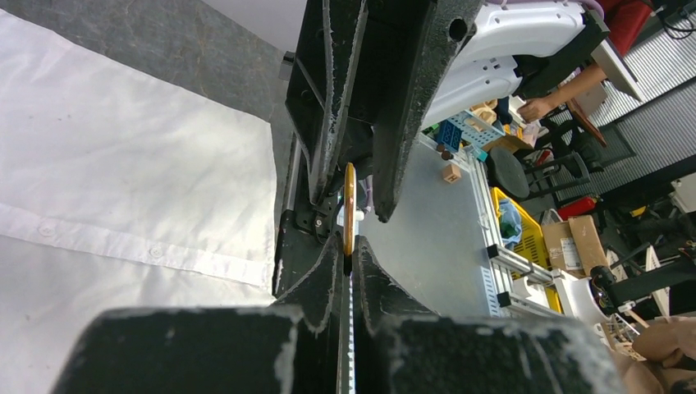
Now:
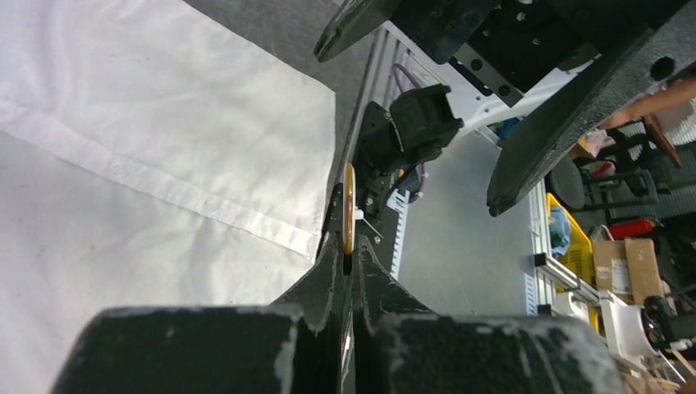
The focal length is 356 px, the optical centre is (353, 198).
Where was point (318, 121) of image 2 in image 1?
[257, 153]
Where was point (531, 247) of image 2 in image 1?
[483, 241]
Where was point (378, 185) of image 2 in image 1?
[325, 206]
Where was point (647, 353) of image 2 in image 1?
[602, 320]
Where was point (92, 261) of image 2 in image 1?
[29, 332]
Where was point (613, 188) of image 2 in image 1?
[555, 173]
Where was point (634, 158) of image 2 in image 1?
[568, 142]
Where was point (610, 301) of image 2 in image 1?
[562, 279]
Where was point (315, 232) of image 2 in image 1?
[268, 262]
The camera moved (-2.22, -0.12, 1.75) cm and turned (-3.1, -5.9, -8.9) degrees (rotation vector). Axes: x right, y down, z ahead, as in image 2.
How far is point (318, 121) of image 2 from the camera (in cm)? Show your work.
In image 1: (257, 153)
Lens distortion: small
Without the rotation = (257, 153) rotated by (3.1, 5.9, 8.9) degrees = (304, 123)
Shift in x = 304 − 318 = -14 px
Pixels from centre = 304 − 353 = -49 px
Depth = (focal length × move right − pixels from centre × move ahead) / shift = (356 × (-2.22) − (-49) × 1.75) / (-14) = (-790.32 − (-85.75)) / (-14) = -704.57 / (-14) = 50.3 cm
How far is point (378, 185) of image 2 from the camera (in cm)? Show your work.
In image 1: (325, 206)
Lens distortion: small
Without the rotation = (325, 206) rotated by (3.1, 5.9, 8.9) degrees = (362, 185)
Shift in x = 362 − 378 = -16 px
Pixels from centre = 362 − 353 = 9 px
Depth = (focal length × move right − pixels from centre × move ahead) / shift = (356 × (-2.22) − 9 × 1.75) / (-16) = (-790.32 − 15.75) / (-16) = -806.07 / (-16) = 50.4 cm
